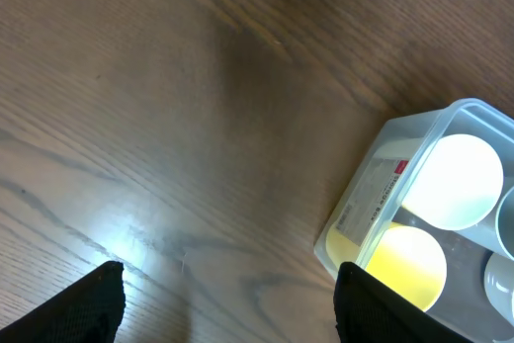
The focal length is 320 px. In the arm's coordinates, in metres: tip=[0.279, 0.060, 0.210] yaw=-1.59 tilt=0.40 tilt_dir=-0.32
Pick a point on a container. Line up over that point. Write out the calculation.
Container: pixel (368, 209)
Going straight down, the gripper lands at: (195, 182)
Gap right in the picture ≈ 0.139 m
Gap up in the picture ≈ -0.013 m
Picture right, in the arm's axes = (cos(yaw), sin(yaw)) = (cos(-1.59), sin(-1.59)) = (-0.019, -1.000)
Picture up, in the arm's axes = (-sin(yaw), cos(yaw)) = (1.000, -0.019)
Move = gap right * picture right + gap up * picture up = 0.139 * (-0.019, -1.000) + (-0.013) * (1.000, -0.019) = (-0.016, -0.139) m
Goal = tip + move = (0.279, 0.060) + (-0.016, -0.139) = (0.263, -0.079) m
Distance to move = sqrt((-0.016)^2 + (-0.139)^2) = 0.140 m
Already lined up (within 0.02 m)? 0.140 >= 0.02, so no
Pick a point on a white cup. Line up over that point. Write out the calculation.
White cup: pixel (504, 233)
Going straight down, the gripper lands at: (195, 182)
Gap right in the picture ≈ 0.249 m
Gap up in the picture ≈ -0.032 m
Picture right, in the arm's axes = (cos(yaw), sin(yaw)) = (cos(-1.59), sin(-1.59)) = (-0.019, -1.000)
Picture up, in the arm's axes = (-sin(yaw), cos(yaw)) = (1.000, -0.019)
Move = gap right * picture right + gap up * picture up = 0.249 * (-0.019, -1.000) + (-0.032) * (1.000, -0.019) = (-0.037, -0.248) m
Goal = tip + move = (0.279, 0.060) + (-0.037, -0.248) = (0.242, -0.188) m
Distance to move = sqrt((-0.037)^2 + (-0.248)^2) = 0.251 m
Already lined up (within 0.02 m)? 0.251 >= 0.02, so no
